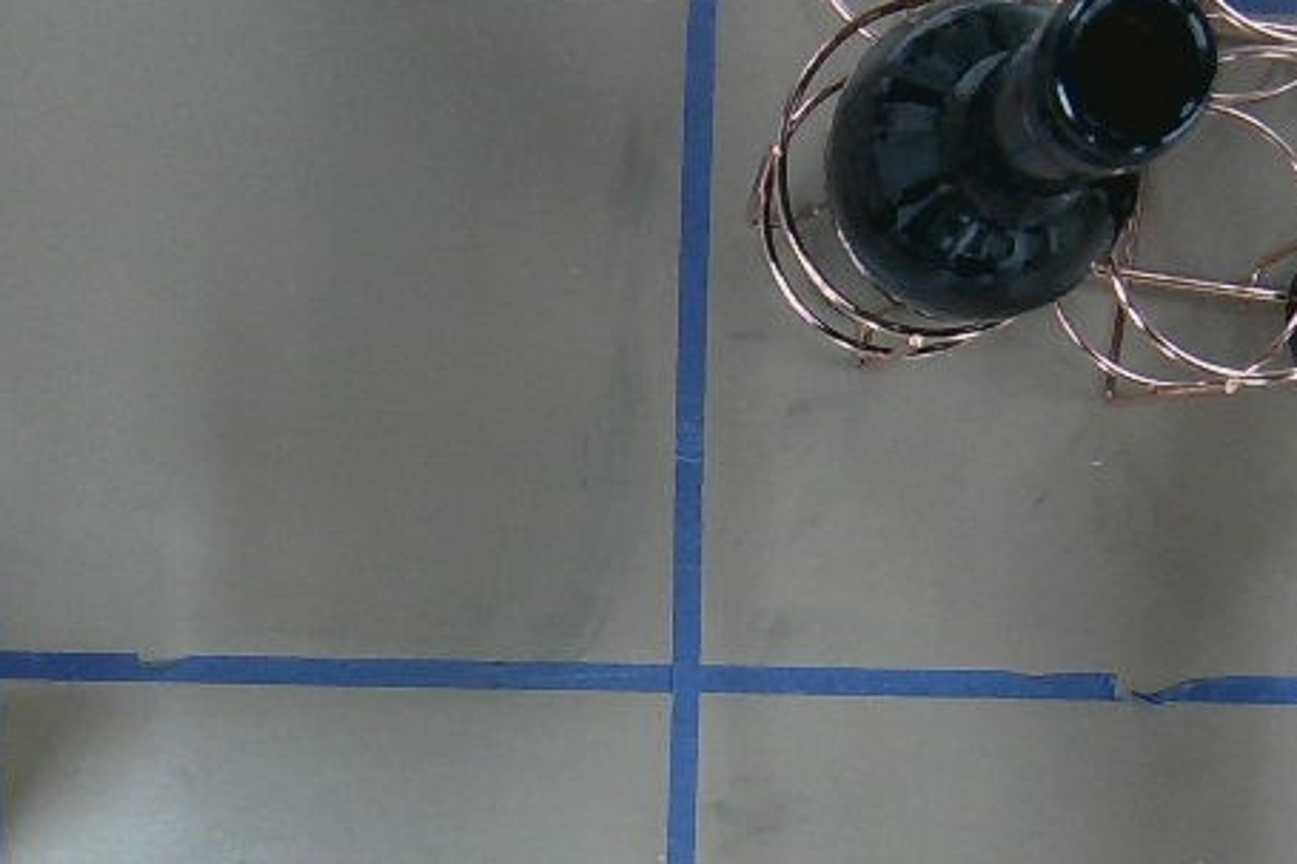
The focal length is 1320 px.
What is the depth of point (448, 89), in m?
0.441
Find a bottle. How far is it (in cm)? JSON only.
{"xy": [993, 129], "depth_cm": 24.5}
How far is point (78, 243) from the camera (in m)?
0.441
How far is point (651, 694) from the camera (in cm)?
46.5
